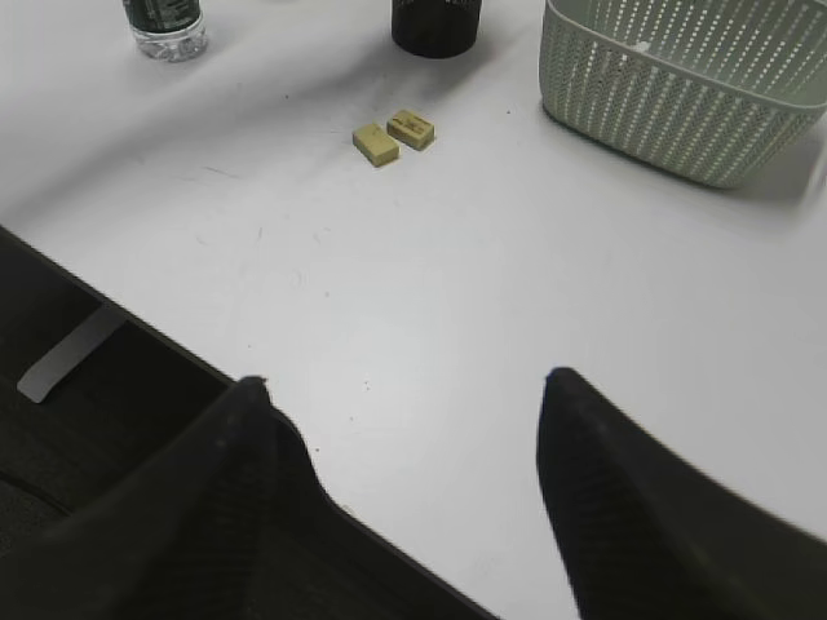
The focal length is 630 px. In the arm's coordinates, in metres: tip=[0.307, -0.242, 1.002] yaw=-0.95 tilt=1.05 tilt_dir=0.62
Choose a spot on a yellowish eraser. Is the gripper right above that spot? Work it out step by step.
Yellowish eraser: pixel (371, 141)
Spot straight below the gripper: (401, 616)
Offset right in the image ≈ -0.021 m
Offset up in the image ≈ 0.316 m
Image right, in the arm's axes = (cos(yaw), sin(yaw)) = (cos(-0.95), sin(-0.95)) = (0.582, -0.813)
Image up, in the arm's axes = (-sin(yaw), cos(yaw)) = (0.813, 0.582)
Move = offset right * image right + offset up * image up = -0.021 * (0.582, -0.813) + 0.316 * (0.813, 0.582) = (0.245, 0.201) m
New position = tip + move = (0.307, -0.242) + (0.245, 0.201) = (0.552, -0.041) m
Distance to move = sqrt(0.245^2 + 0.201^2) = 0.317 m
Lined up (within 0.02 m)? 0.317 >= 0.02, so no
